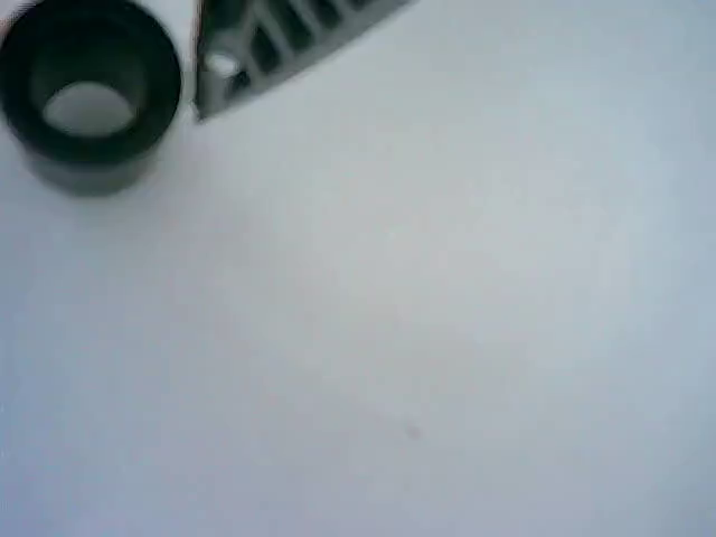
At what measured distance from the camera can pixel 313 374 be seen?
0.592 ft

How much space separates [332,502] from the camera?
18.1 centimetres

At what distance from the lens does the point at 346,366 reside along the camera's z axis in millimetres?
180

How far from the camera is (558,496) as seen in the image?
178mm

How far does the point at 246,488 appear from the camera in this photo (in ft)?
0.595

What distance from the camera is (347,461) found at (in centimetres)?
18.0

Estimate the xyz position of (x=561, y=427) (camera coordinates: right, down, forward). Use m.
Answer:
(0.073, 0.058, 0.178)

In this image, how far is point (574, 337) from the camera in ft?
0.582

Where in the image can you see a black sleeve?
[91,94]

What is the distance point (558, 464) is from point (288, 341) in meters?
0.104

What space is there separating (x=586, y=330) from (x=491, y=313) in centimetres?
3.3

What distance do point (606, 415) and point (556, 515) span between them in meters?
0.039

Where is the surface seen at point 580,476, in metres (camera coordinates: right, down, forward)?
(0.080, 0.075, 0.178)

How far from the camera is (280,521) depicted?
0.181m
